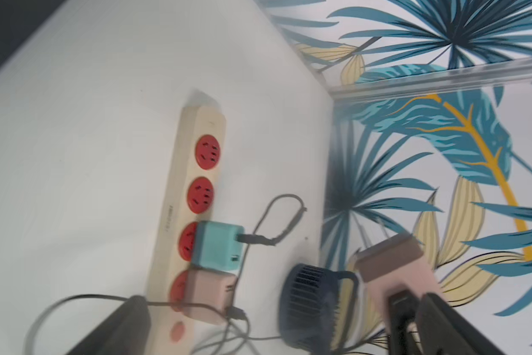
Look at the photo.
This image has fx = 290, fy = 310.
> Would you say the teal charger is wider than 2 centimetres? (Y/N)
Y
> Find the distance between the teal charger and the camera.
28.2 centimetres
